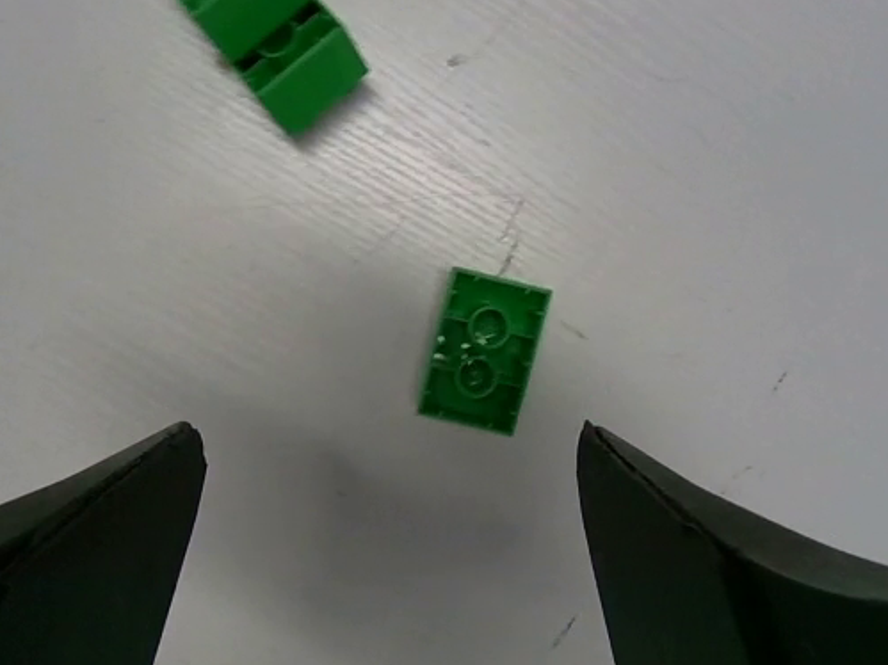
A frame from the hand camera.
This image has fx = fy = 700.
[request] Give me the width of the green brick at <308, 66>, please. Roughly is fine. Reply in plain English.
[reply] Roughly 3 cm.
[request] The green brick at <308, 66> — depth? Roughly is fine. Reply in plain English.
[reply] Approximately 19 cm.
